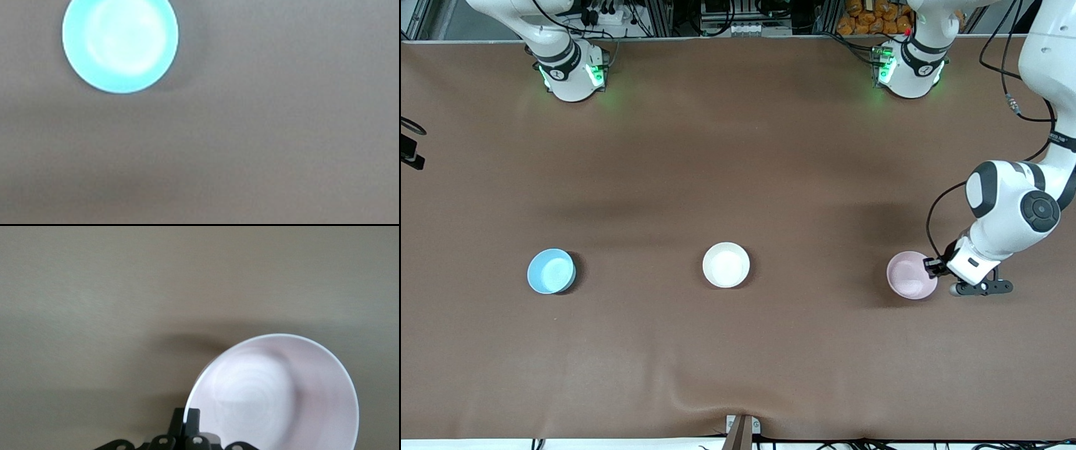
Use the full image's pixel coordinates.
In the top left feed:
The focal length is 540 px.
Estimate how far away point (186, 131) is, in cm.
61.4
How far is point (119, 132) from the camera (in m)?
0.62
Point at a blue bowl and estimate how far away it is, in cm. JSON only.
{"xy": [119, 33], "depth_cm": 59.2}
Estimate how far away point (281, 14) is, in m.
0.59
